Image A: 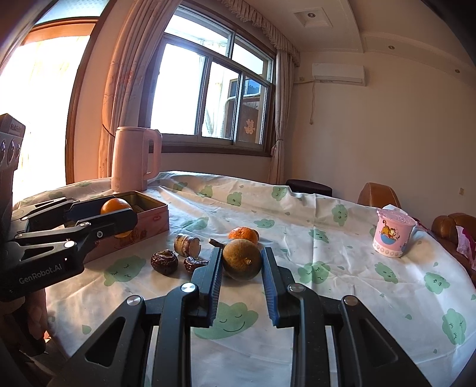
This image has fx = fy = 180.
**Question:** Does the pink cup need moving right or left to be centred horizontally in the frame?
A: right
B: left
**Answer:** B

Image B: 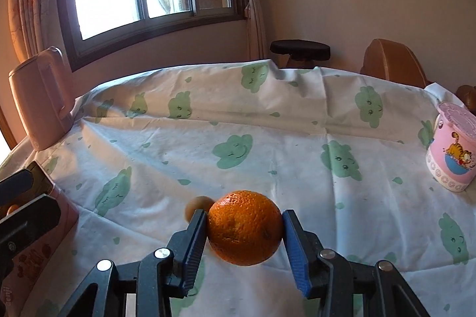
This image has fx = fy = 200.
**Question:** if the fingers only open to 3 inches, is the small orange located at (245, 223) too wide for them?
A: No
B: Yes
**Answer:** A

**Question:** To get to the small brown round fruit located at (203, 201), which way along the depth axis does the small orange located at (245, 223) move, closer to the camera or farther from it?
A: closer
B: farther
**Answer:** B

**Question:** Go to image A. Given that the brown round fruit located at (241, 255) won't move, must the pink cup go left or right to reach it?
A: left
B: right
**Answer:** A

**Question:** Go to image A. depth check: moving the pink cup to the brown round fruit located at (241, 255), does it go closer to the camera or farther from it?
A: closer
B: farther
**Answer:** A

